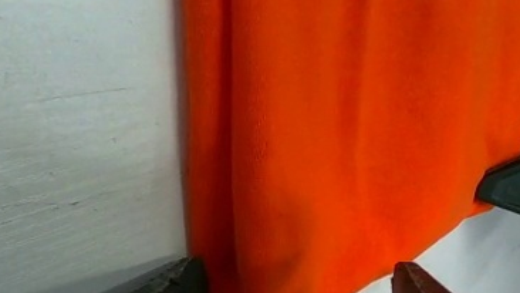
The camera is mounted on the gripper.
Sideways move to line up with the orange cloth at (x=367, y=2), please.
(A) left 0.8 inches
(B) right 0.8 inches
B
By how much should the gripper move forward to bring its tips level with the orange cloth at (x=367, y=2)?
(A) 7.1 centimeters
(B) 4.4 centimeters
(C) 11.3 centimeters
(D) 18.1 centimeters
A
